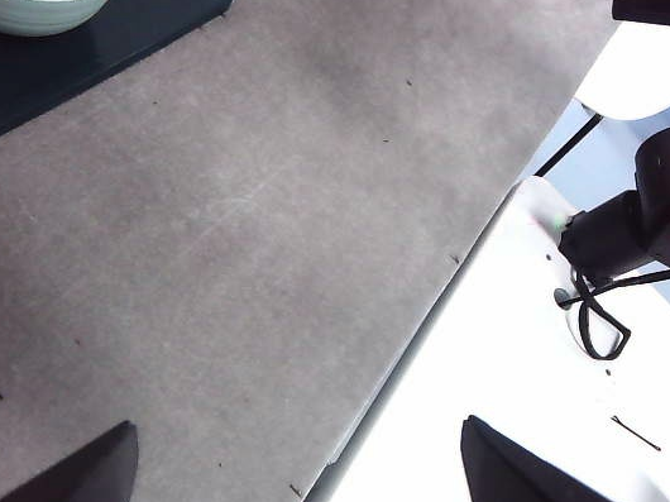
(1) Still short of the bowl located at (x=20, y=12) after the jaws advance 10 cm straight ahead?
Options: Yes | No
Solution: Yes
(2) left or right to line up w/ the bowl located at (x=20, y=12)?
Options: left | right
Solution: left
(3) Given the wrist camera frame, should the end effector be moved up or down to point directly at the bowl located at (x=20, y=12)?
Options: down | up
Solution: up
